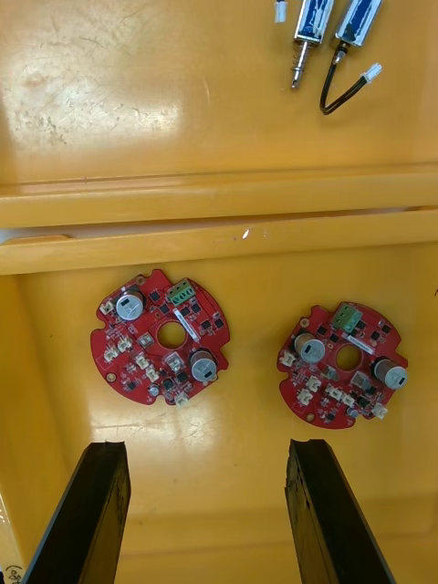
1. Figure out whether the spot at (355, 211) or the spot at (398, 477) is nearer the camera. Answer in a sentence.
The spot at (355, 211) is in front.
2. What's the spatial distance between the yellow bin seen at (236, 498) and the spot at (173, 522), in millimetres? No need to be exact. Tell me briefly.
Around 58 mm.
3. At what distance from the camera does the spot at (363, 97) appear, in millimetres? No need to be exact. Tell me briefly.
Approximately 209 mm.
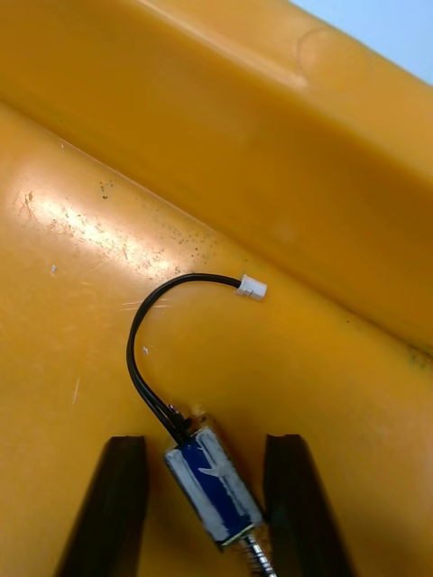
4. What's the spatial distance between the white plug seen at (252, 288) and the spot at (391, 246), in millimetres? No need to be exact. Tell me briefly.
Around 46 mm.
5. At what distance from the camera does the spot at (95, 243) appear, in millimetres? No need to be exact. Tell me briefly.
Approximately 114 mm.
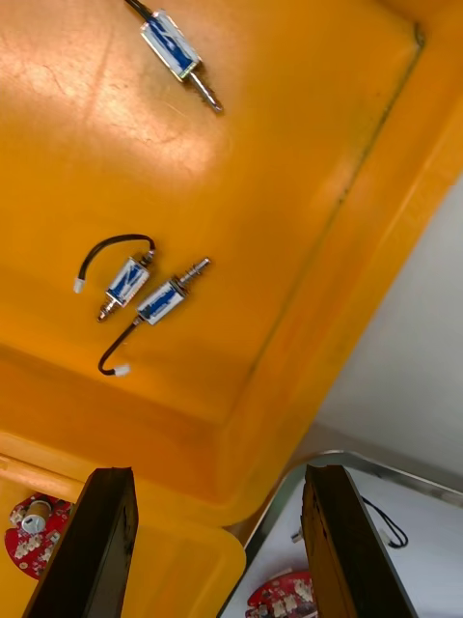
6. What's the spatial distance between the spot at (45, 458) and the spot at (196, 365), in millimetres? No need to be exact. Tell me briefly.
Around 103 mm.
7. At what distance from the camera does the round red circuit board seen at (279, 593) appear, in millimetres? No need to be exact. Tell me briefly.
Approximately 300 mm.
